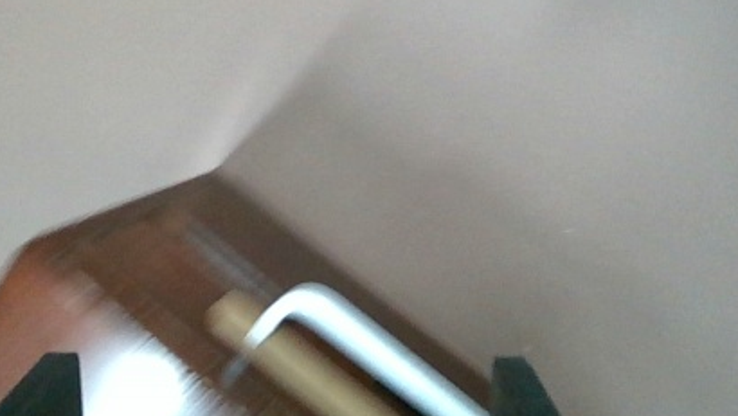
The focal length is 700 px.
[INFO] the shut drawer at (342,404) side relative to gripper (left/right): Right.
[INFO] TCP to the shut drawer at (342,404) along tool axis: 13 cm.
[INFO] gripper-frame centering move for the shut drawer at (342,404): Right by 2 cm and down by 7 cm.
